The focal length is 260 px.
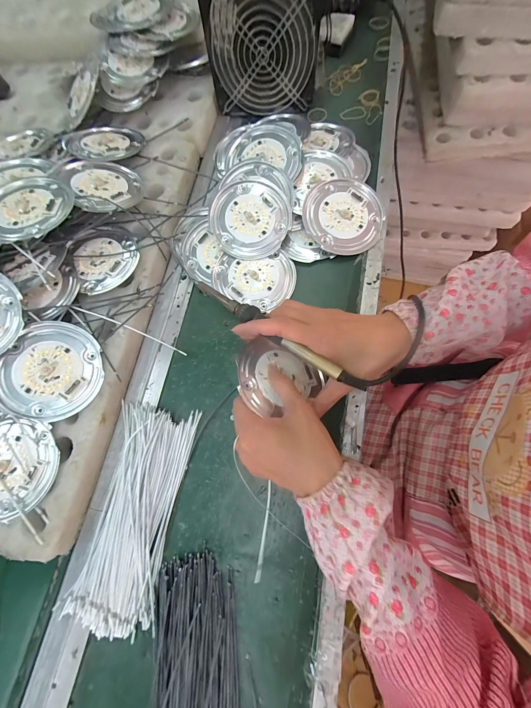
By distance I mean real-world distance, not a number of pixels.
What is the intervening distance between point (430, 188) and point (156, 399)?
2.937ft

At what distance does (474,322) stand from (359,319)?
0.100m

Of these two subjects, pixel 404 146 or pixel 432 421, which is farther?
pixel 404 146

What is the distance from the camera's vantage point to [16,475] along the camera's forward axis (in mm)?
266

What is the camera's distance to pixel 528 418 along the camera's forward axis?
0.641 feet

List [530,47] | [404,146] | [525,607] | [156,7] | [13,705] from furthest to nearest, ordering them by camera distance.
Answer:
[404,146]
[530,47]
[156,7]
[13,705]
[525,607]

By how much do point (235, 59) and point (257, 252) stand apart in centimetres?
28.2

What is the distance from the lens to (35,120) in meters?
0.439

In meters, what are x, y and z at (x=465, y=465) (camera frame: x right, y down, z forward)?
(0.192, 0.107, 0.251)

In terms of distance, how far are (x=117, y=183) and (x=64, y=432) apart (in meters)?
0.322

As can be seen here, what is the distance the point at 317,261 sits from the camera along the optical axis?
1.132 ft

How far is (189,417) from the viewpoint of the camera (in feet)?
0.993

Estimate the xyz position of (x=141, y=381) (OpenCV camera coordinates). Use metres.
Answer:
(-0.152, 0.034, 0.320)

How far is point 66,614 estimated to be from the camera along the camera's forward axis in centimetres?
25.2

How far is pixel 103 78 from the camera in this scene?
38.8 cm

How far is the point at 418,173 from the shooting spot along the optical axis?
0.702m

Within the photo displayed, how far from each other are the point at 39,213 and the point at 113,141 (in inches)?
7.06

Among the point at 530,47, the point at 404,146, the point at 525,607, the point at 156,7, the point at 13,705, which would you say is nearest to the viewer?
the point at 525,607

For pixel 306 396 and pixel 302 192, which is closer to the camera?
pixel 306 396

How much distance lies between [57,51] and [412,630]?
91.2 centimetres

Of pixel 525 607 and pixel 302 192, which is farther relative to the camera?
pixel 302 192

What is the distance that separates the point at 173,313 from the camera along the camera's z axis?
343 mm

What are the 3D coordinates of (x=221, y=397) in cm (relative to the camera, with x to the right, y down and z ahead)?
(-5.2, 5.1, 30.7)
